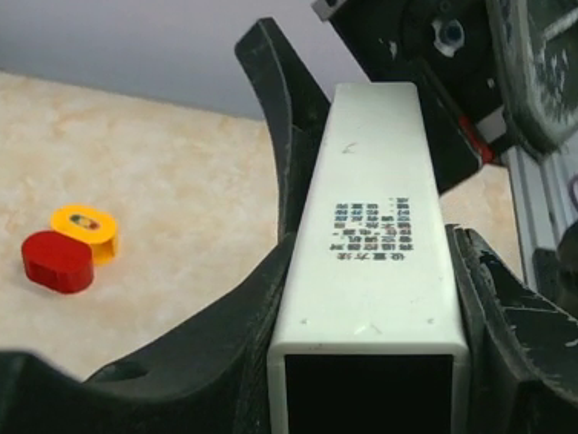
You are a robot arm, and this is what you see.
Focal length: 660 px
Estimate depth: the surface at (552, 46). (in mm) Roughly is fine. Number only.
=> 163
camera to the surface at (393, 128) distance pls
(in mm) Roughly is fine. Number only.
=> 180
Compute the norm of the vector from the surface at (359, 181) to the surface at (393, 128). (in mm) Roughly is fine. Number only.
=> 39
